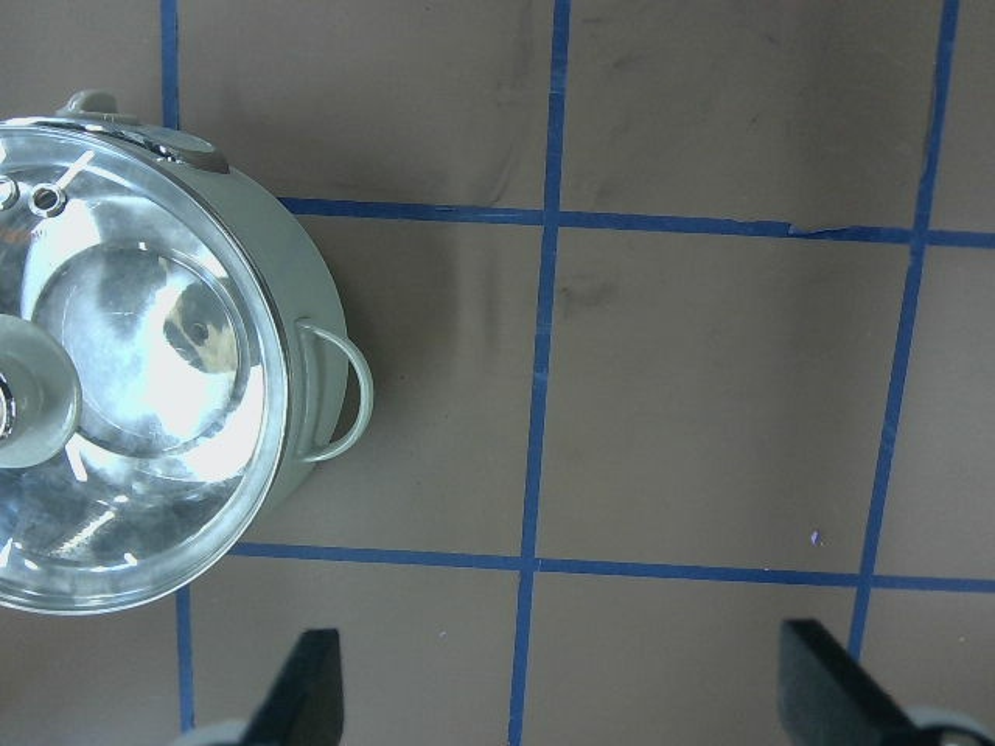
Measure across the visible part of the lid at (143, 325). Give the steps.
Physical size ≈ 22.6 cm
Endpoints: (143, 151), (143, 600)
Size in the image = 600 − 151 = 449 px
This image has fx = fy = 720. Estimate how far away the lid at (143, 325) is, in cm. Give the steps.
Distance = focal length × physical size ÷ size in the image = 720 × 22.6 ÷ 449 = 36.2 cm
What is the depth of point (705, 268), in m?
0.467
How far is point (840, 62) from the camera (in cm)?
44.3
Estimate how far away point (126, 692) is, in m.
0.530
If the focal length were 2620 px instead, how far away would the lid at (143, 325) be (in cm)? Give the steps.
Distance = focal length × physical size ÷ size in the image = 2620 × 22.6 ÷ 449 = 131.9 cm
